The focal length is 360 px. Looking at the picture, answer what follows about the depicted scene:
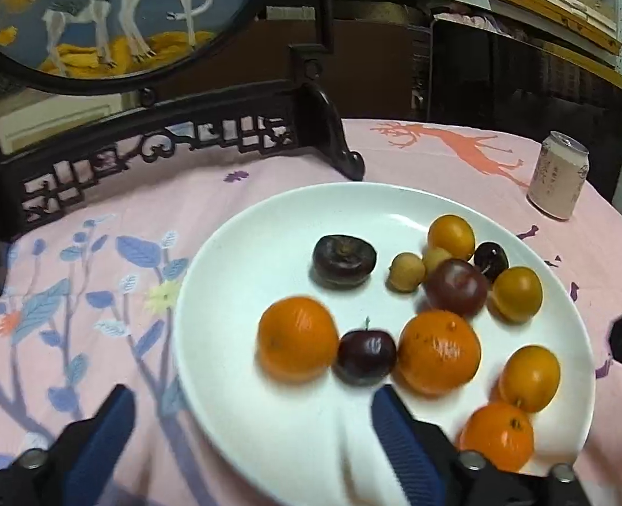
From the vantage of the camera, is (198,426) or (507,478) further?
(198,426)

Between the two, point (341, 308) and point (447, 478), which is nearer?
point (447, 478)

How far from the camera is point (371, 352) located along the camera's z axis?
0.550ft

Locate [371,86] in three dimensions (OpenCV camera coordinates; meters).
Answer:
(0.198, -0.509, 0.992)

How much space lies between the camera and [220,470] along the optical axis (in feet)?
0.46

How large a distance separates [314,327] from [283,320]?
1.5 centimetres

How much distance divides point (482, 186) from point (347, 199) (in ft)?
0.67

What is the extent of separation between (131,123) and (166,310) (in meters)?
0.19

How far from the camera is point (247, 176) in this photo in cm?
36.2

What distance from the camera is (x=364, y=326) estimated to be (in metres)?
0.21

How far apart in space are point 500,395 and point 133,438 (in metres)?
0.19

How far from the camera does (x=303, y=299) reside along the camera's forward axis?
0.17 m

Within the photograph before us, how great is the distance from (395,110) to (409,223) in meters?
0.89

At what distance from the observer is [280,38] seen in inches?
35.53

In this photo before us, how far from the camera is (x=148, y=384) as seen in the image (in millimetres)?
171

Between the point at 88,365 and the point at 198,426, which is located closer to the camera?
the point at 198,426

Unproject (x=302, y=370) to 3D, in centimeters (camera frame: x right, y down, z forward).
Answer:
(-0.3, 5.5, 16.0)

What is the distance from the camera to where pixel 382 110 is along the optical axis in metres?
1.04

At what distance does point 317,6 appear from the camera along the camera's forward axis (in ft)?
1.03

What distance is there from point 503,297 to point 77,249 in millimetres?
330

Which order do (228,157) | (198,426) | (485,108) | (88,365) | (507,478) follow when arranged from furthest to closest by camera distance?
(485,108)
(228,157)
(88,365)
(198,426)
(507,478)

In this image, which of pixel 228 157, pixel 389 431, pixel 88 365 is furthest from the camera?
pixel 228 157

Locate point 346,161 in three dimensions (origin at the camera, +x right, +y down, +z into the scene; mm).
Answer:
(39, -97, 366)
